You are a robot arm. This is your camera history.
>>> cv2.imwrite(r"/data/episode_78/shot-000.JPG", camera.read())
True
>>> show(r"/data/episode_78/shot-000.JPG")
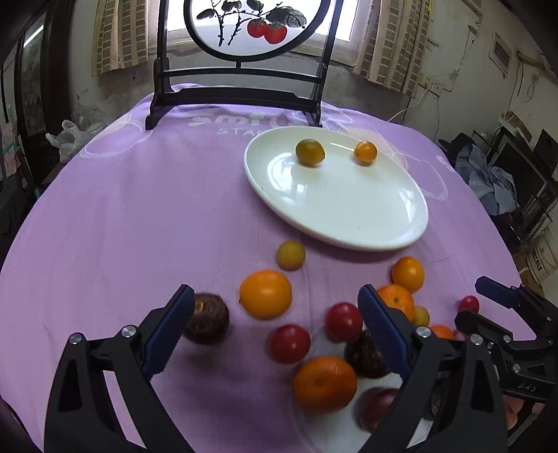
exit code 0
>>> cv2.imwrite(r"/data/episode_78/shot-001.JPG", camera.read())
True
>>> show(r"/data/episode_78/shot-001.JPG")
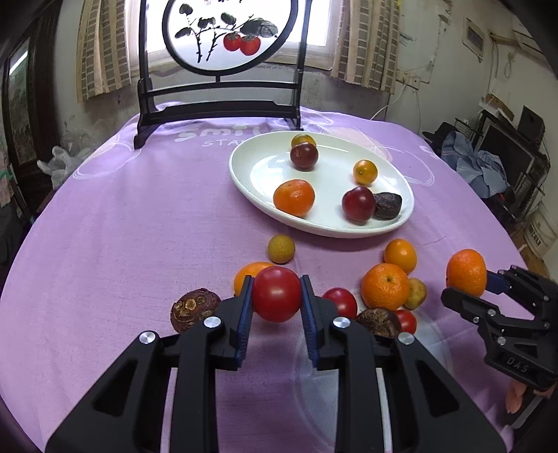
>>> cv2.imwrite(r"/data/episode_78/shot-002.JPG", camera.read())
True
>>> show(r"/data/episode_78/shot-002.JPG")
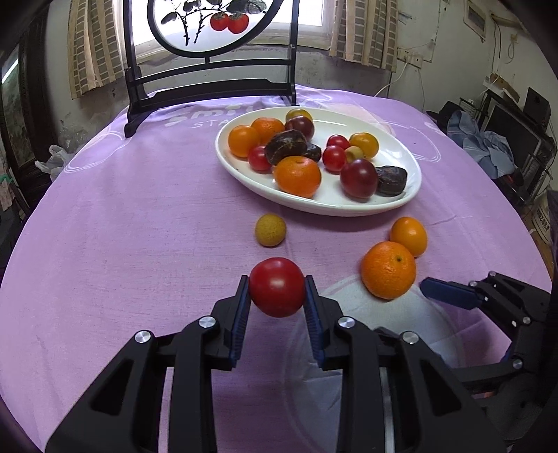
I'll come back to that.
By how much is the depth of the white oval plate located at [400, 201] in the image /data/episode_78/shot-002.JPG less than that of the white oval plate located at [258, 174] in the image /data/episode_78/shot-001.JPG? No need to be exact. 5 in.
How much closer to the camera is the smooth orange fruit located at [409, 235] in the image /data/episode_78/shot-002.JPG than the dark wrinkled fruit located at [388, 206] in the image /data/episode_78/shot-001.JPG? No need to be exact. 3 in.
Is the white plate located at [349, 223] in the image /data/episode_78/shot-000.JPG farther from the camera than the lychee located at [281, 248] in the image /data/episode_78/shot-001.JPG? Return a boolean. True
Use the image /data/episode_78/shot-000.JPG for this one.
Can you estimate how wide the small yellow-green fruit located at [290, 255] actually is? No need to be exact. 1 in.
